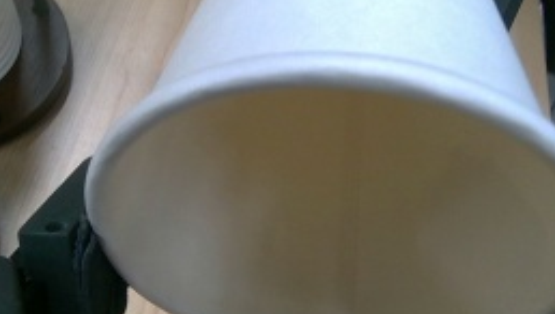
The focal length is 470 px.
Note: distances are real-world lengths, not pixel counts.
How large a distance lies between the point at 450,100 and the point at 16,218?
0.198 m

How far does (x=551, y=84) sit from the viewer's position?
1.204 ft

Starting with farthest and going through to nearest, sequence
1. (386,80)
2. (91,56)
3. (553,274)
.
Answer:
1. (91,56)
2. (553,274)
3. (386,80)

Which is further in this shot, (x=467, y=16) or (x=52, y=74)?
(x=52, y=74)

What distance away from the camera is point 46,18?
0.741 ft

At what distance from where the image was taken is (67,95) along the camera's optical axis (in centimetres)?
22.3

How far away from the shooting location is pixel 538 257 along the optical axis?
68 millimetres

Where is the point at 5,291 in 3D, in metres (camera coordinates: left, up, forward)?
(0.036, -0.018, 0.059)

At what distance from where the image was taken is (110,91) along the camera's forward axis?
0.230 metres

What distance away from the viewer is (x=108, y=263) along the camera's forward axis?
0.076 meters

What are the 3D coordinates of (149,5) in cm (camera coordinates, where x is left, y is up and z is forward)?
(7.2, 8.4, 25.8)

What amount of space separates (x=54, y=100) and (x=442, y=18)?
20.3 centimetres

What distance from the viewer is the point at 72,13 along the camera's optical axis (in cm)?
24.3

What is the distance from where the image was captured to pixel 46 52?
0.218 m

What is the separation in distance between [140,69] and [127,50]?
0.53 inches

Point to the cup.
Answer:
(353, 213)

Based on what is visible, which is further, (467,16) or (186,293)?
(186,293)

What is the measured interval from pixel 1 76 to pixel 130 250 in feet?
0.562
